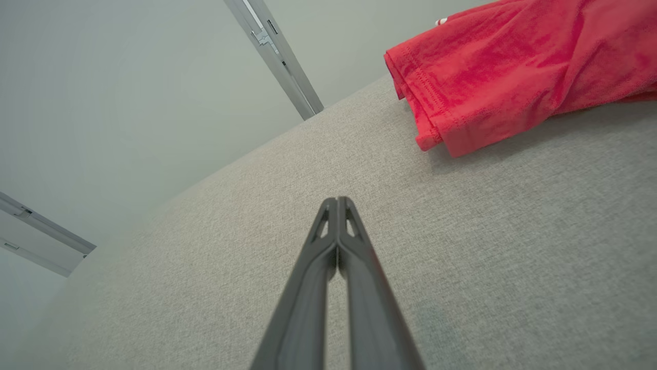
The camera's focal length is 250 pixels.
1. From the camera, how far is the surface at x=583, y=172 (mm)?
155 mm
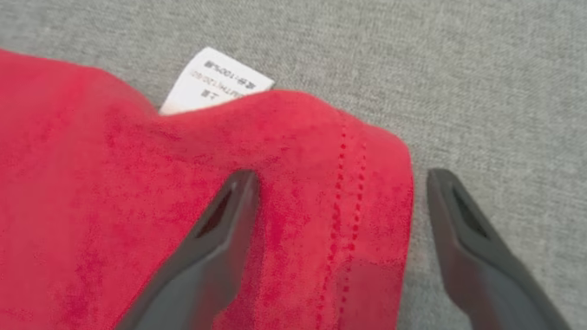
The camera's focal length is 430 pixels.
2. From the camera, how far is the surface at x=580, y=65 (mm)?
122 mm
